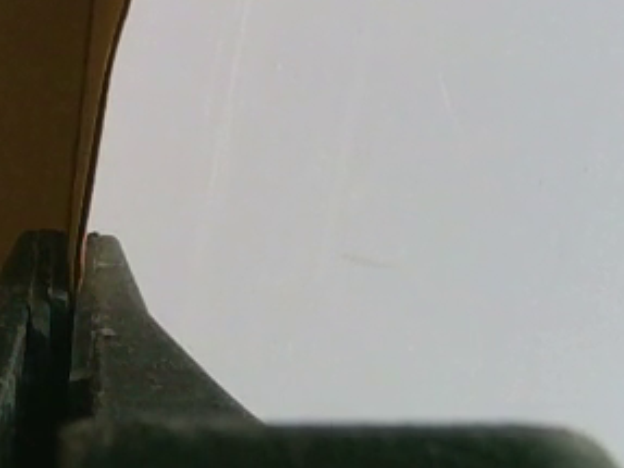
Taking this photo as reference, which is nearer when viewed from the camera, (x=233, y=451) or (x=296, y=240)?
(x=233, y=451)

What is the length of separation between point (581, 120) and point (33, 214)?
39.4cm

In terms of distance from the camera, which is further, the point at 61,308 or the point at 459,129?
the point at 459,129

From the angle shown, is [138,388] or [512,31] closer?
[138,388]

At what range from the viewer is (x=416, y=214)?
519mm

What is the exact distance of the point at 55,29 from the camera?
6.14 inches

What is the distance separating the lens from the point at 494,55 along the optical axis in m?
0.505

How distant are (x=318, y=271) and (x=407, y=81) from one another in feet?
0.365

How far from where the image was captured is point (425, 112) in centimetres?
51.4

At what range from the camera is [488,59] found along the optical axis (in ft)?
1.658

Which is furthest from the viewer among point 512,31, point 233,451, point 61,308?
point 512,31

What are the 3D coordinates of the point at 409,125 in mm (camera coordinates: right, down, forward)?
(49, -58, 516)

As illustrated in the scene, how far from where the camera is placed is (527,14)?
0.502 metres

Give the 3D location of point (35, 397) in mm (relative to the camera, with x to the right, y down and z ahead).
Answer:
(-24, 14, 81)

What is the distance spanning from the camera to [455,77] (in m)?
0.509

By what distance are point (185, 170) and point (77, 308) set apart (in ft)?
1.349

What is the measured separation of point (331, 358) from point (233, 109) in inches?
5.67

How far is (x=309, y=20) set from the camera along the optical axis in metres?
0.506

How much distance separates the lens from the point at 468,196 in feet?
1.688

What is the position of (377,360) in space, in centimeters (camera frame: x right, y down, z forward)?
(3.2, 6.6, 53.3)

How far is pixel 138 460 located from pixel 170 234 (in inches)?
19.28

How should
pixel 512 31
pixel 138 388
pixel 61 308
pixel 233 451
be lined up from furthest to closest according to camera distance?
pixel 512 31 > pixel 61 308 > pixel 138 388 > pixel 233 451

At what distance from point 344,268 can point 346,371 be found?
5.6 cm
